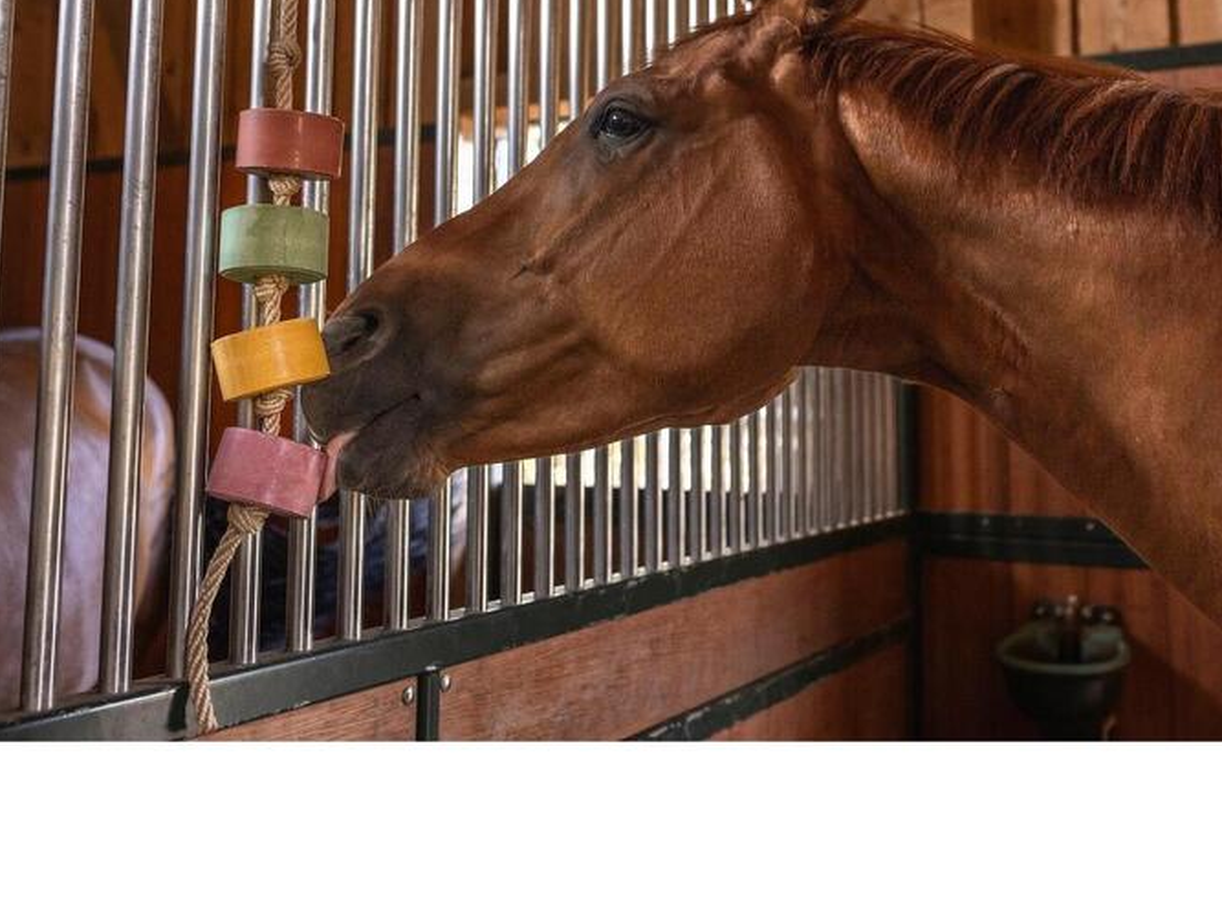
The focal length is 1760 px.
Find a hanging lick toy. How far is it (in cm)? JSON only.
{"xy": [275, 244], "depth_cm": 162.0}
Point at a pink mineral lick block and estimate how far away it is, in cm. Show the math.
Location: (268, 473)
Edge pixels: (211, 462), (327, 486)
Apparent size = √((327 − 211)² + (486 − 462)²) = 118 px
Physical size ≈ 10.8 cm
Depth = focal length × physical size / apparent size = 1760 × 10.8 / 118 = 161.1 cm
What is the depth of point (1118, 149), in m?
1.644
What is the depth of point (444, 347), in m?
1.739
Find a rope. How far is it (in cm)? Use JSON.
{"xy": [281, 187], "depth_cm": 165.9}
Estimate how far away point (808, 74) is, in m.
1.779
